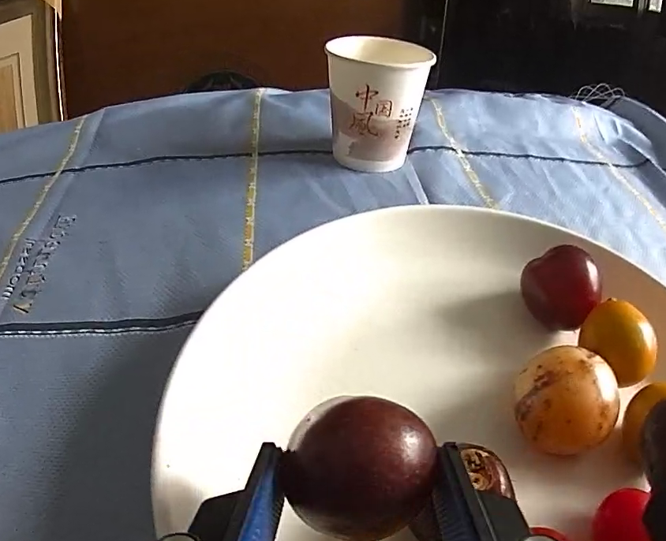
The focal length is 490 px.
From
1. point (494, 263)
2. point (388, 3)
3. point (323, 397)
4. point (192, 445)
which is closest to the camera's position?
point (192, 445)

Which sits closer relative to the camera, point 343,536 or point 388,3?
point 343,536

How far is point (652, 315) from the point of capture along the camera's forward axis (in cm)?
21.2

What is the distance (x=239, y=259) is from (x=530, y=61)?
3.489ft

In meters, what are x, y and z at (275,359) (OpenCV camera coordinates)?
(-0.023, 0.034, 0.187)

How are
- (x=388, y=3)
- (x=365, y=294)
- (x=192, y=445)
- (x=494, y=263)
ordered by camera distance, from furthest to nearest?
(x=388, y=3)
(x=494, y=263)
(x=365, y=294)
(x=192, y=445)

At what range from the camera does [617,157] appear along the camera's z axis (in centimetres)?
41.2

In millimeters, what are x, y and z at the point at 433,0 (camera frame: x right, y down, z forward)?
(224, -645, 1002)

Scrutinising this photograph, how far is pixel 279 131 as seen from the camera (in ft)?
1.241

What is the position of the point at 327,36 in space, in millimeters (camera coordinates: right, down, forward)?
(-17, -549, 1043)

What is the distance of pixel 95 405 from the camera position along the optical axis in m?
0.186

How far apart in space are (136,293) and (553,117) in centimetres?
41.3

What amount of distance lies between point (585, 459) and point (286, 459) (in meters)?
0.136

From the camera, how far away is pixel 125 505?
15.4cm

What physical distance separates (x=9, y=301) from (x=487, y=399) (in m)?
0.254

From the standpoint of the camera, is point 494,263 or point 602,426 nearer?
point 602,426

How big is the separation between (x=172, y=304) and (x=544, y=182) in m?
0.287

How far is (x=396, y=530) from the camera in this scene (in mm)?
106

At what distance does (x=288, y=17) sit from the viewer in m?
1.002

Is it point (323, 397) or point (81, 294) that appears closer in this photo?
point (323, 397)

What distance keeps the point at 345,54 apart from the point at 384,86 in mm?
42

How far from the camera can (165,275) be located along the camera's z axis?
24.9 centimetres

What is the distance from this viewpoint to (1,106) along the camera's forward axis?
0.891 metres
